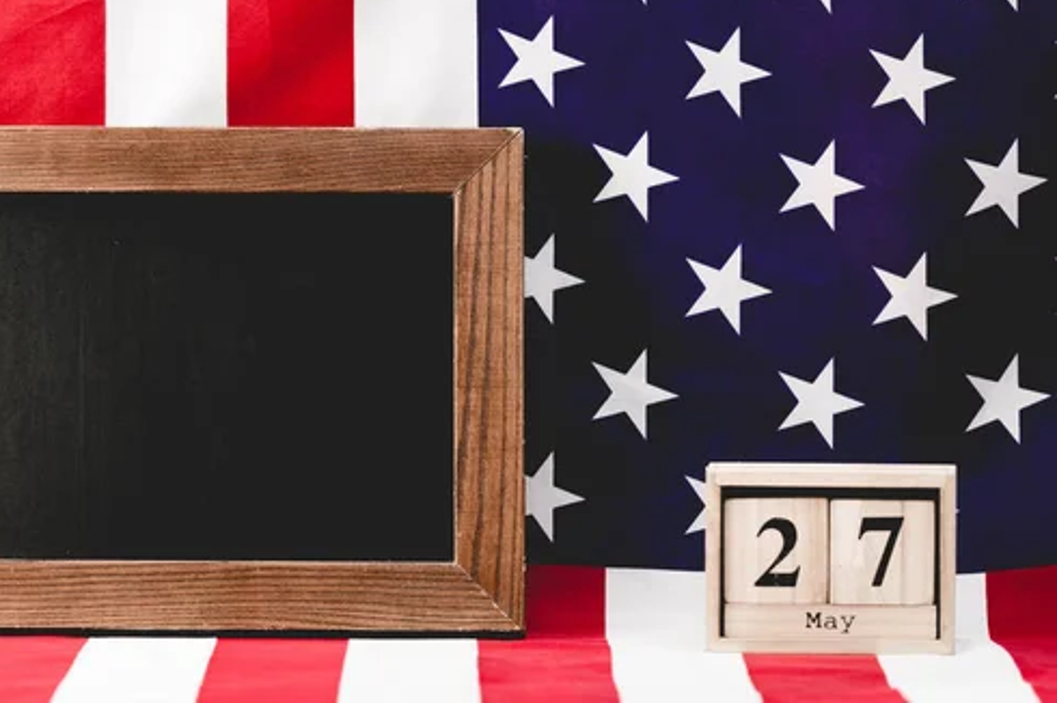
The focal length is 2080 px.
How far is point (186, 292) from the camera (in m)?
1.08
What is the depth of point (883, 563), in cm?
102.9
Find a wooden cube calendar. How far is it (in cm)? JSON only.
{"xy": [831, 557], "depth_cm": 102.9}
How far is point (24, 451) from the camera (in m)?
1.08
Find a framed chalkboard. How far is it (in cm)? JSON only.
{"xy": [180, 382], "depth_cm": 107.8}
